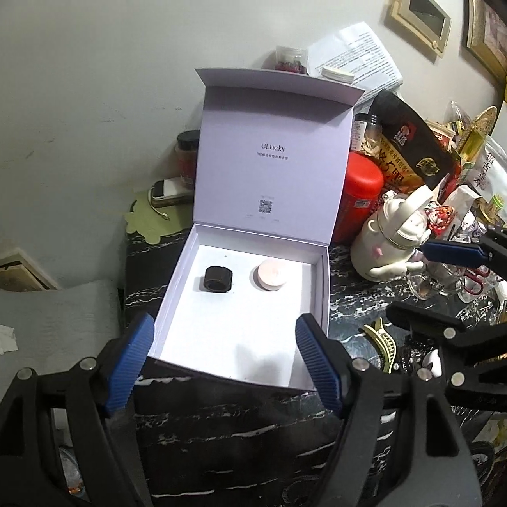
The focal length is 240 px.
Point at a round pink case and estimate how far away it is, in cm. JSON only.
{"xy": [269, 275], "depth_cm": 37.5}
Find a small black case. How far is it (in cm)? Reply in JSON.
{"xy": [218, 278], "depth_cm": 35.4}
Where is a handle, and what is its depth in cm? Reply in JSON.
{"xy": [403, 213], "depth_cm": 24.4}
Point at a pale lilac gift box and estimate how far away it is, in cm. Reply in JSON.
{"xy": [323, 296], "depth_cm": 33.4}
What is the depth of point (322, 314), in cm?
32.0
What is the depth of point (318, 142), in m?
0.305
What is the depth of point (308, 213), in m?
0.349
